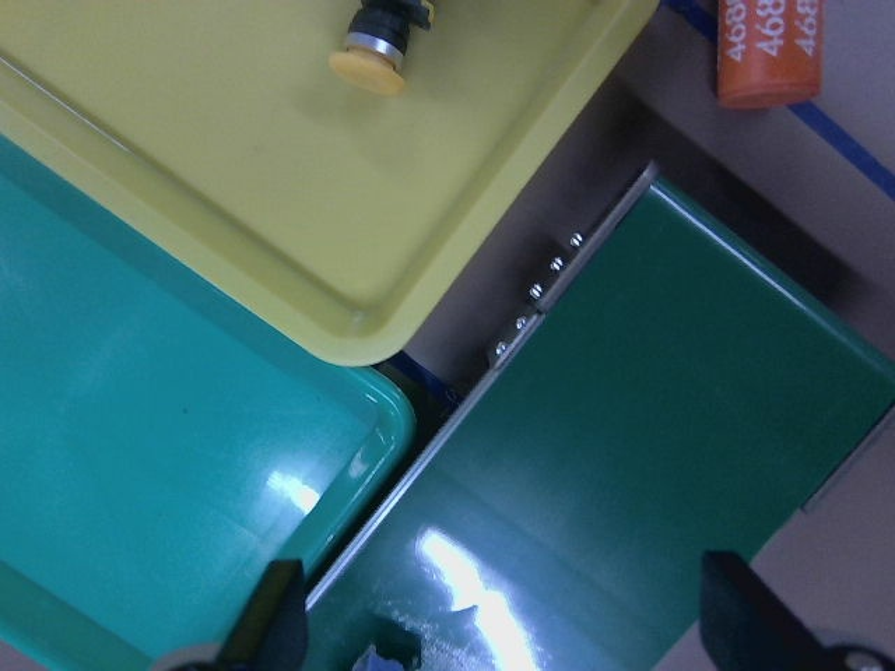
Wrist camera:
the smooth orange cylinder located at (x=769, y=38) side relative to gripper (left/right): Right
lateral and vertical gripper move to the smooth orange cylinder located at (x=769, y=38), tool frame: 128 millimetres to the right, 173 millimetres up
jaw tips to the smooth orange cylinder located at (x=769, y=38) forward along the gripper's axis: 145 millimetres
